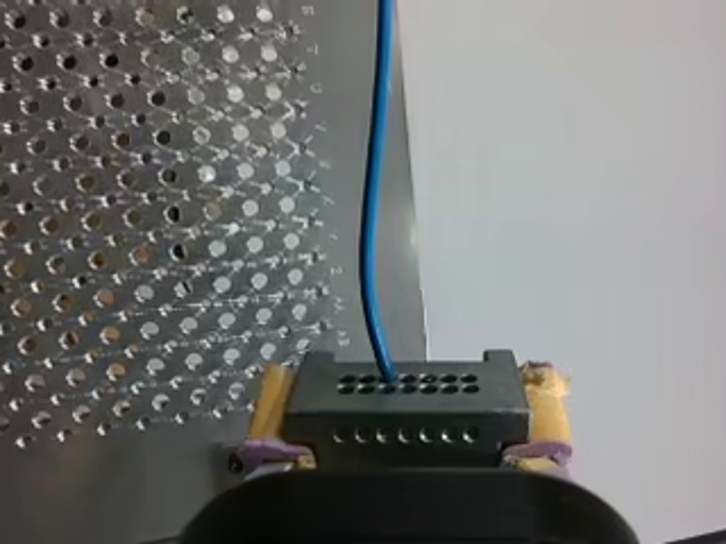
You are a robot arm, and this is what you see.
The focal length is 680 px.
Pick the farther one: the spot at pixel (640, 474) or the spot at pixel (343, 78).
spot at pixel (640, 474)
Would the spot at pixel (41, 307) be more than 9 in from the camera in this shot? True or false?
True
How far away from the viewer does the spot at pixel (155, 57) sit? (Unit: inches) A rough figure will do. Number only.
14
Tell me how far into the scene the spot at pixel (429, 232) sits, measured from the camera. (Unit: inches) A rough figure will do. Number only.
16
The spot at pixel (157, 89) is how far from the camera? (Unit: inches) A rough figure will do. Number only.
14
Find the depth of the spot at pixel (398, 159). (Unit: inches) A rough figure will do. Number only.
15
